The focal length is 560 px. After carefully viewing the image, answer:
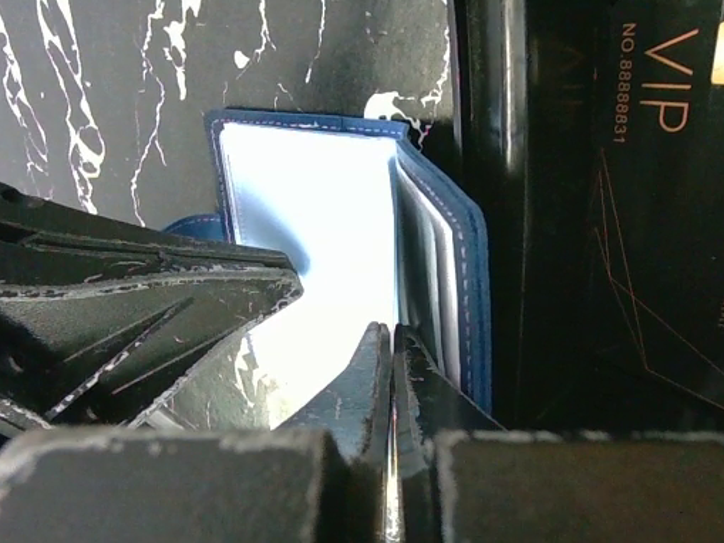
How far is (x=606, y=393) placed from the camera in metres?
0.135

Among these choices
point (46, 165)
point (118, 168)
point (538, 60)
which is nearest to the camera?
point (538, 60)

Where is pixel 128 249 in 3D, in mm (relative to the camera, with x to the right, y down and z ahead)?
(-65, -6, 159)

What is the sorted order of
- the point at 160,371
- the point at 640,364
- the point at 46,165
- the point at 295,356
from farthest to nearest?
1. the point at 46,165
2. the point at 295,356
3. the point at 160,371
4. the point at 640,364

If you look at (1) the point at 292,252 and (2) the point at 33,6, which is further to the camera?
(2) the point at 33,6

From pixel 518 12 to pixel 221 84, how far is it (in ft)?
0.426

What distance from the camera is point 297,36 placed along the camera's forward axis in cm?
16.7

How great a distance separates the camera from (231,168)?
194mm

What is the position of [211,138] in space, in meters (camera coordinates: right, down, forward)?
(-0.053, -0.047, 0.200)

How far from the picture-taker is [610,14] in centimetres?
11.1

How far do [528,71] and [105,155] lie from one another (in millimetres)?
211

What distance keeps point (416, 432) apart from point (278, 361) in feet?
0.532

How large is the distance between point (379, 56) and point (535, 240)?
0.074 meters

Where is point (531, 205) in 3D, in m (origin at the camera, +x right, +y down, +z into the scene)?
(0.033, -0.013, 0.108)

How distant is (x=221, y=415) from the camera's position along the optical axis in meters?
0.279

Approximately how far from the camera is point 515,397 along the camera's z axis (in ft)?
0.399

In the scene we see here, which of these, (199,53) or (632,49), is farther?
(199,53)

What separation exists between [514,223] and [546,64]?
0.100ft

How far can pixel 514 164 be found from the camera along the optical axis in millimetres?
102

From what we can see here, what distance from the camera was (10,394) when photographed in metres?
0.147

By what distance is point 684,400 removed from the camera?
124 millimetres

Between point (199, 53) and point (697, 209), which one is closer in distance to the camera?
point (697, 209)

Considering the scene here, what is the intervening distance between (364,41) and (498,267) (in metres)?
0.080
